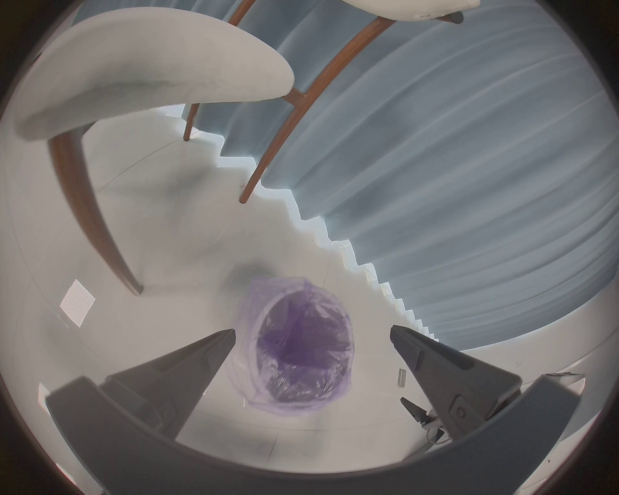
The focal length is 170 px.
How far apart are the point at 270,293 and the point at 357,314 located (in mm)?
611

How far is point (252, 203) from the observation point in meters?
0.595

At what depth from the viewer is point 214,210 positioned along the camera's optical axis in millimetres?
483

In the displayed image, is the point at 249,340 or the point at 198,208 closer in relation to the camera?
the point at 249,340

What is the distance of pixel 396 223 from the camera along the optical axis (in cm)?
66.4

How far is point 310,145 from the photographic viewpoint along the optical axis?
18.89 inches

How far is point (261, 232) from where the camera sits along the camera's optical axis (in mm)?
577

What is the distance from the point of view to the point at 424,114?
300 mm

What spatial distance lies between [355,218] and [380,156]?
0.260 m

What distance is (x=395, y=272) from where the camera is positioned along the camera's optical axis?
81.8 cm

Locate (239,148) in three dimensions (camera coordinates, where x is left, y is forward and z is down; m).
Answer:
(0.253, 0.529, -0.365)

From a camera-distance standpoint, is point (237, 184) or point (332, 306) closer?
point (332, 306)

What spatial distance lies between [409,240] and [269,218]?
1.880 feet

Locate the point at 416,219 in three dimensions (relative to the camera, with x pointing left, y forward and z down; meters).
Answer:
(-0.436, 0.602, -0.115)

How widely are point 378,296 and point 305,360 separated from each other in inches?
29.64

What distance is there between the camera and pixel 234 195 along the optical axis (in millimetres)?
553

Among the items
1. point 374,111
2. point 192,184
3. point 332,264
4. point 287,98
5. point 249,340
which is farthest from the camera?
point 332,264

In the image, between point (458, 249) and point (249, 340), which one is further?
point (458, 249)

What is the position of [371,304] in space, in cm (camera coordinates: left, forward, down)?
(-33.6, 84.9, 30.4)

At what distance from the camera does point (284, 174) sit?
58.4 cm

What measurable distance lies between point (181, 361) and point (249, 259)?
0.483m

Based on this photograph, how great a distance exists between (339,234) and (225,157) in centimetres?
56.4

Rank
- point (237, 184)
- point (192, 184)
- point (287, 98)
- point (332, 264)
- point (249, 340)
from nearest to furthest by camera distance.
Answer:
point (249, 340) < point (287, 98) < point (192, 184) < point (237, 184) < point (332, 264)
